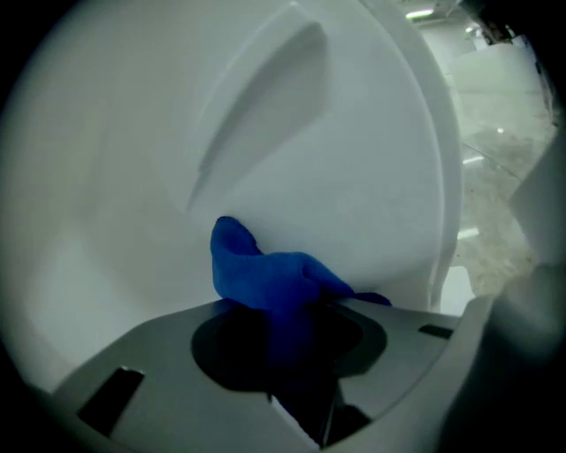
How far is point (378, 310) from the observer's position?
53mm

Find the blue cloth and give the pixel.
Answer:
(265, 274)

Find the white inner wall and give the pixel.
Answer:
[292,160]
